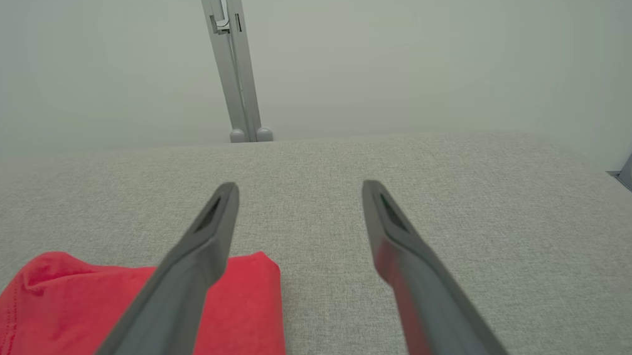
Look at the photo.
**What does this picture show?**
It shows a gripper's two fingers over a grey fabric-like surface with a red cloth on it, in front of a pale wall.

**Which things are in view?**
Red cloth, grey textured surface, metal post, pale wall, gripper fingers

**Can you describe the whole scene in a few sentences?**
A piece of red fabric lies on a light grey, textured surface at the lower left, with two dark gripper fingers reaching in from the bottom. Behind the surface is a plain pale wall, with a grey metal post standing near the back edge.

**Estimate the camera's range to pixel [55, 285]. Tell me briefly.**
It's roughly 20.4 cm from the lens.

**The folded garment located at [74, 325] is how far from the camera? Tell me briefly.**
The camera is 19.8 cm from the folded garment located at [74, 325].

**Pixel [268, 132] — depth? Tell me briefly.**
Approximately 75.9 cm.

